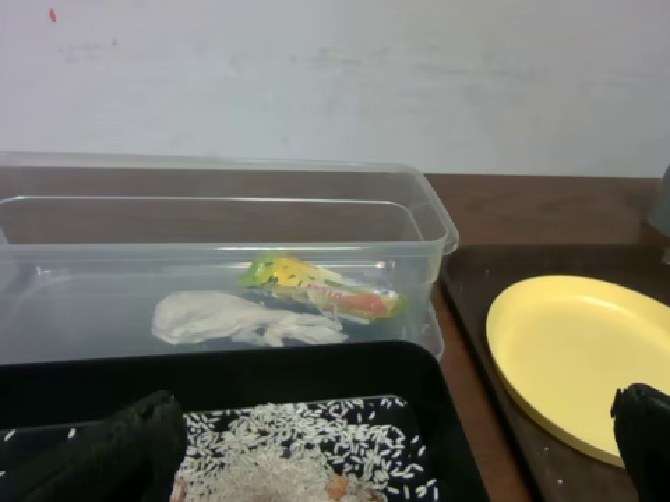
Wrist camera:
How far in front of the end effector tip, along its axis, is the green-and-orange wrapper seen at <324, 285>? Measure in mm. 168 mm
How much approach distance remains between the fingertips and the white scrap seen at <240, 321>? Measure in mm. 181 mm
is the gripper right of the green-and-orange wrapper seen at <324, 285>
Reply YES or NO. YES
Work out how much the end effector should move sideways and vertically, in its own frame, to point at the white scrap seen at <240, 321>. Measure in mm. 103 mm to the left; 103 mm down
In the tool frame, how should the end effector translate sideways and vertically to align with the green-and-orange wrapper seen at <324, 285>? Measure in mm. 43 mm to the left; 67 mm down
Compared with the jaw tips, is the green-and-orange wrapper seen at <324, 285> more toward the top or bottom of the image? top
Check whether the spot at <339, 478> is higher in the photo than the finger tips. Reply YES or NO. NO
